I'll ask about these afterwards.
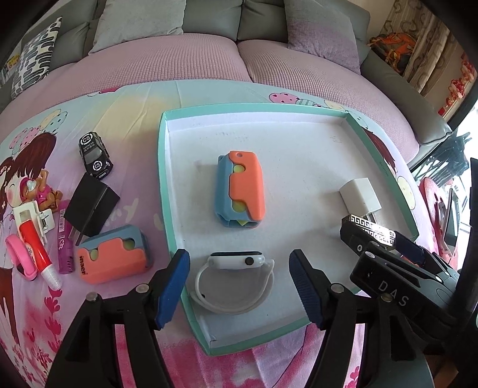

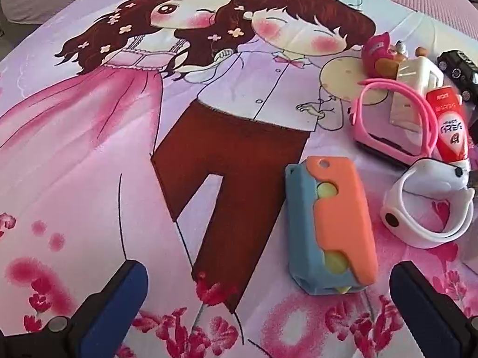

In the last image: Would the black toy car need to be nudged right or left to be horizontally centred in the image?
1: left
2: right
1

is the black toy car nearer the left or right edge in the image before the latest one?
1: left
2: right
1

